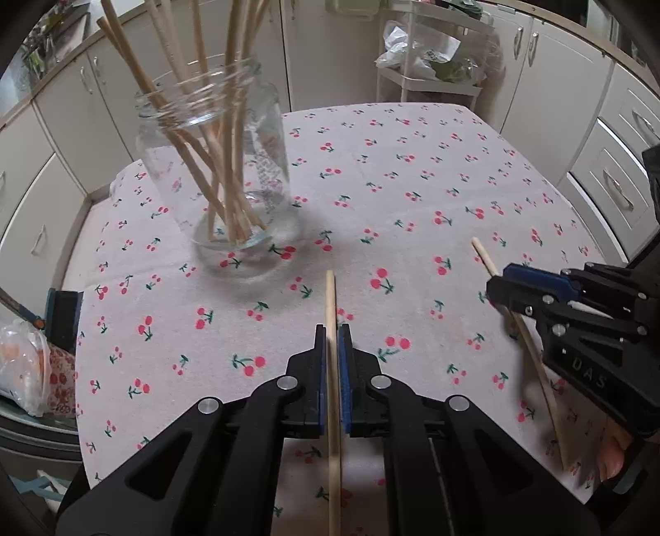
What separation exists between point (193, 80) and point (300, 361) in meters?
0.133

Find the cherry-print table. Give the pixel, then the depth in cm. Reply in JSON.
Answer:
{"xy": [413, 173], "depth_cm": 22.0}

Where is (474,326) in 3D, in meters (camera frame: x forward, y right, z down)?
(0.147, 0.099, 0.039)

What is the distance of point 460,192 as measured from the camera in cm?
20.8

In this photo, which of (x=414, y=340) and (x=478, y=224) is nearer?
(x=414, y=340)

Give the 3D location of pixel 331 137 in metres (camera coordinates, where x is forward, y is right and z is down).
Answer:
(0.251, 0.003, -0.142)

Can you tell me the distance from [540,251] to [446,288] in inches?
4.59

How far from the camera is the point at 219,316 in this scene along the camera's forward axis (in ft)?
0.495

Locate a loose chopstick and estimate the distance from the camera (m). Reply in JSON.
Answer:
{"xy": [330, 297], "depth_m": 0.154}

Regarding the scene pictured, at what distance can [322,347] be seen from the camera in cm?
10.6

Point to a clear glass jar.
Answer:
[264,136]

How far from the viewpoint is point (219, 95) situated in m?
0.092

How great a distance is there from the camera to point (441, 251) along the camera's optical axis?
175 mm

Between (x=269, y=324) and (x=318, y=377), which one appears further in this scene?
(x=269, y=324)

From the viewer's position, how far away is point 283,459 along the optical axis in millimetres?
106

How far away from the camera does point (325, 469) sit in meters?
0.103

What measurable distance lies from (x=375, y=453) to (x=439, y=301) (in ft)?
0.337

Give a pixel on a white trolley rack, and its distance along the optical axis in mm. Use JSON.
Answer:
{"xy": [429, 78], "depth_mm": 634}

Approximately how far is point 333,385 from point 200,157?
143 mm

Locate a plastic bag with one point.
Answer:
(25, 363)

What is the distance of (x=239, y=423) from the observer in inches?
2.51

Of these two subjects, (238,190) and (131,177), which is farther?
(131,177)
